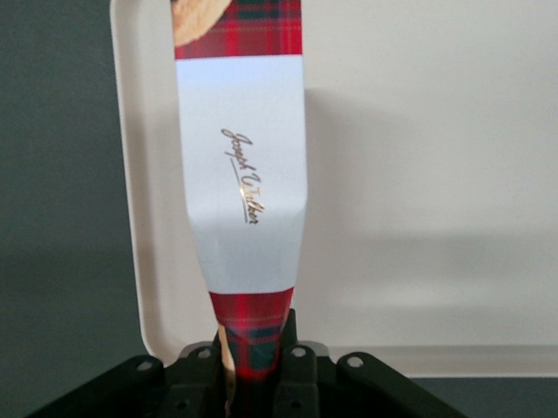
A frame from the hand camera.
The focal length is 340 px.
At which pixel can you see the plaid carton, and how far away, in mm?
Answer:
(241, 174), 98 millimetres
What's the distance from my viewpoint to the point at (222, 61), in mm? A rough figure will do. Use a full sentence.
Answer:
The distance from the camera to the point at (222, 61) is 93 millimetres.
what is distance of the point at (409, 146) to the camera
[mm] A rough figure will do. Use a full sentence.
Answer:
The depth at the point at (409, 146) is 223 millimetres.
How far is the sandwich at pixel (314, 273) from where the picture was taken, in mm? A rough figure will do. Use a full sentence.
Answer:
This photo doesn't show any sandwich.
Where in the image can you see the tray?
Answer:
(418, 174)
